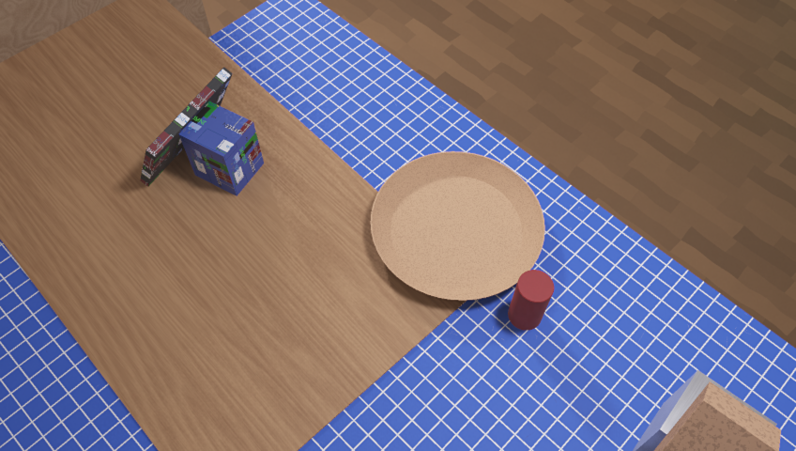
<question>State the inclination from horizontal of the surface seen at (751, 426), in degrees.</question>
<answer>38 degrees</answer>
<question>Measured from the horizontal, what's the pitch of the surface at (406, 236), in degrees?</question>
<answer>0 degrees</answer>
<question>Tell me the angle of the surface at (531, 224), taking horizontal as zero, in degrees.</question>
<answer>39 degrees</answer>
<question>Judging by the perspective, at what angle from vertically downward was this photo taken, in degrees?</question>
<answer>31 degrees</answer>
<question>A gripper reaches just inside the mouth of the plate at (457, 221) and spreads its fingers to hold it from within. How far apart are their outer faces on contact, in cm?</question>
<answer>19.7 cm</answer>
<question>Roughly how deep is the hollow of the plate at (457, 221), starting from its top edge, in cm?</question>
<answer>1.8 cm</answer>
